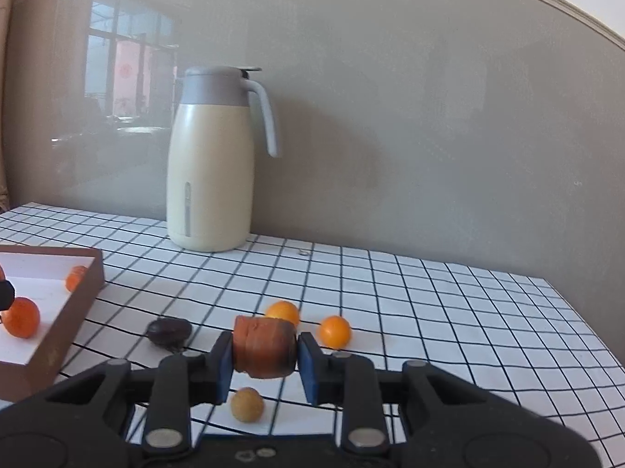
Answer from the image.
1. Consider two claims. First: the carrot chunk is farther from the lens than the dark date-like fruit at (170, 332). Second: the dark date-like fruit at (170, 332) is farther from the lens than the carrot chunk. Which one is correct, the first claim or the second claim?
The second claim.
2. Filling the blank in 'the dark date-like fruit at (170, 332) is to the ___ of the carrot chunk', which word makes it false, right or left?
Right.
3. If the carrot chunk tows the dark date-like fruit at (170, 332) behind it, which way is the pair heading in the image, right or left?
Right.
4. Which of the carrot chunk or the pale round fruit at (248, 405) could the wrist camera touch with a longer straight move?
The pale round fruit.
